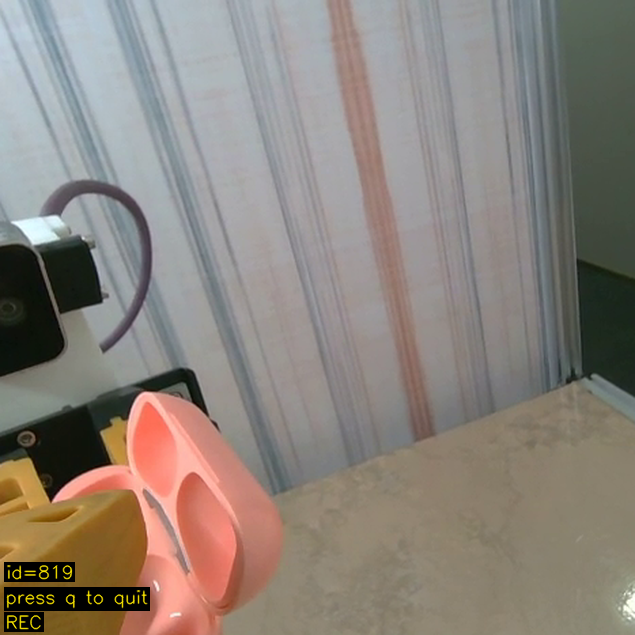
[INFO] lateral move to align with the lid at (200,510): 4.0 cm left
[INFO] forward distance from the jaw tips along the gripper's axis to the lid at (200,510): 1.0 cm
